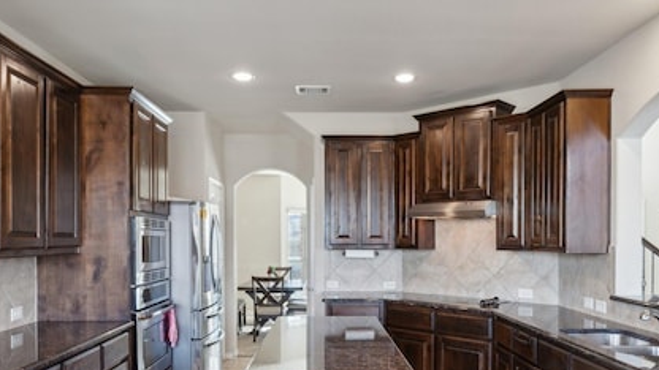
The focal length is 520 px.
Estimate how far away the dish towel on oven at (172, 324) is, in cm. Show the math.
Endpoints: (169, 307), (174, 347)
Actual size ≈ 31.9 cm
Size in the image = √((174 − 169)² + (347 − 307)²) = 40 px
Distance from the camera = focal length × actual size ÷ size in the image = 520 × 31.9 ÷ 40 = 414.7 cm
